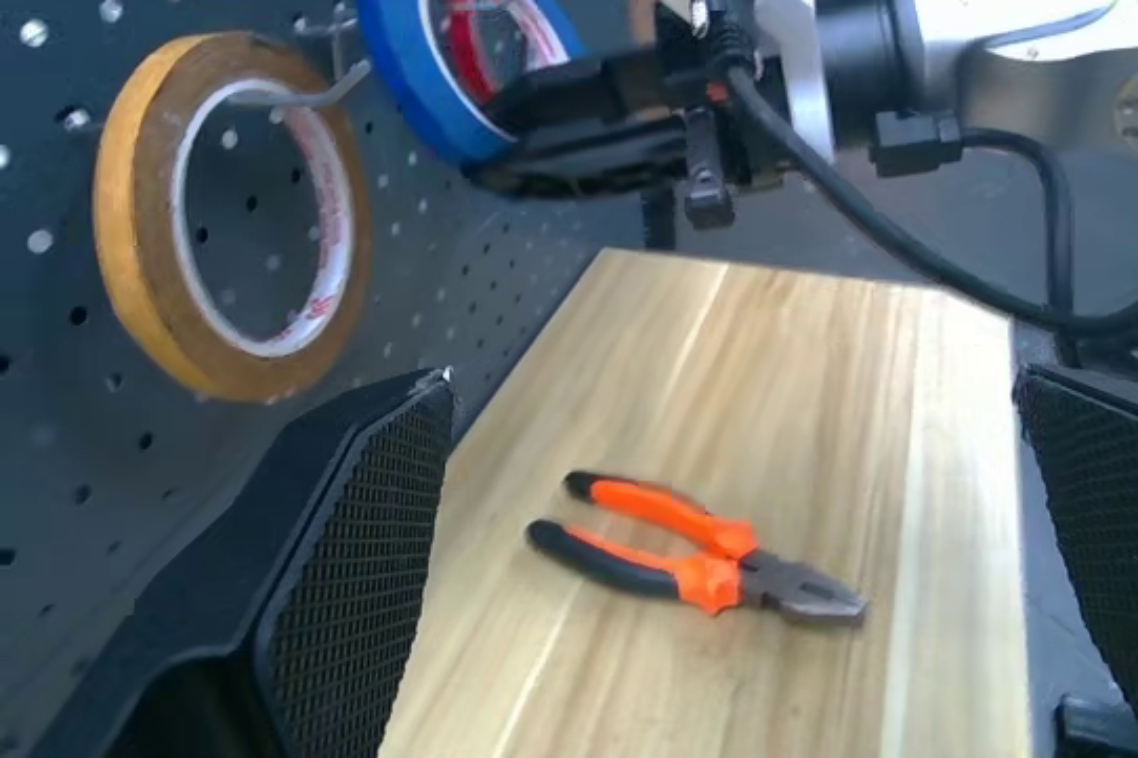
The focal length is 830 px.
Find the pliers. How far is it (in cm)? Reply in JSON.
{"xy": [729, 574], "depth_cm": 34.5}
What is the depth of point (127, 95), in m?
0.196
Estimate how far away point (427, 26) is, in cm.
25.6
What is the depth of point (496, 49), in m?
0.302
